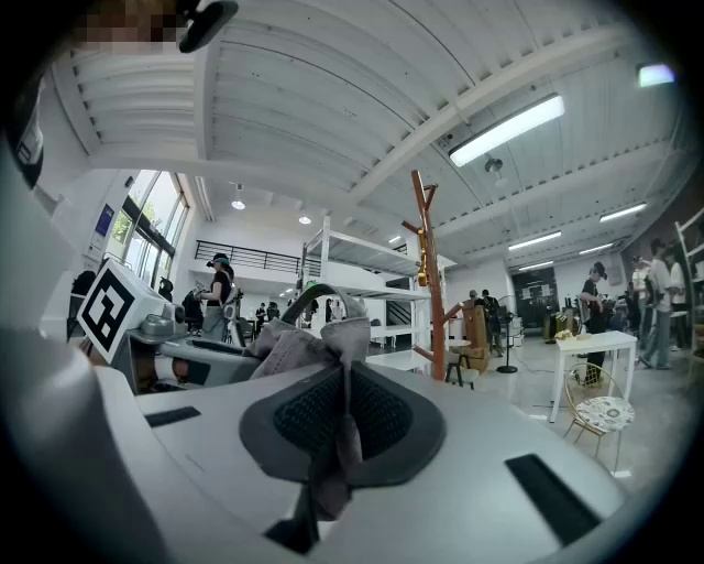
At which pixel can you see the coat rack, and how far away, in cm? (432, 277), 50 centimeters
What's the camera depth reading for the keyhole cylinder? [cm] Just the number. Not visible.
